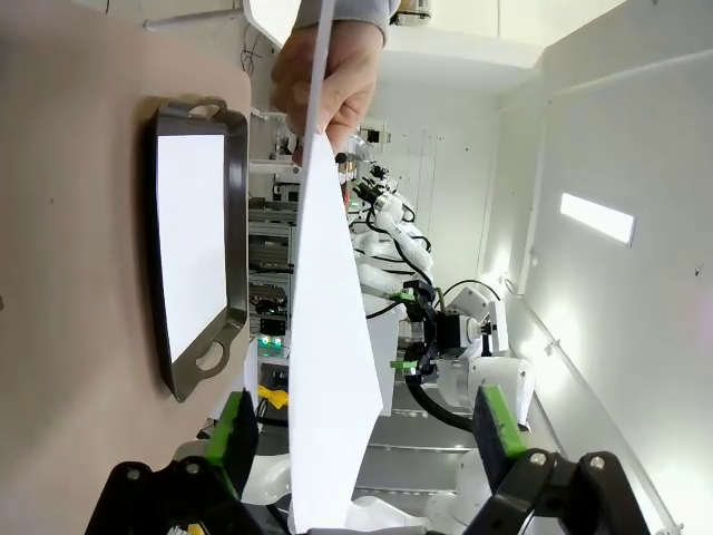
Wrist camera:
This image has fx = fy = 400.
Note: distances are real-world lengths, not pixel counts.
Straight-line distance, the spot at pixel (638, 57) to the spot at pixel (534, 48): 203.2 cm.
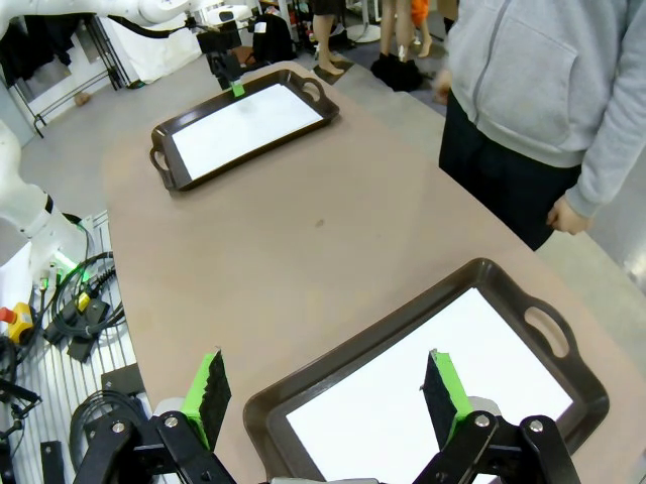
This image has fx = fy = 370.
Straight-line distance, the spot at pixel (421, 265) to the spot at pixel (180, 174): 51.7 cm.
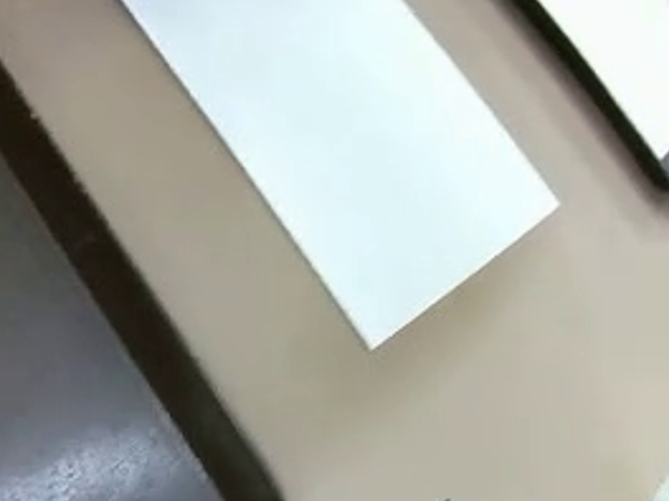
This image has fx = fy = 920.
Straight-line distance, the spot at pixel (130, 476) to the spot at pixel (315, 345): 13.5 cm.
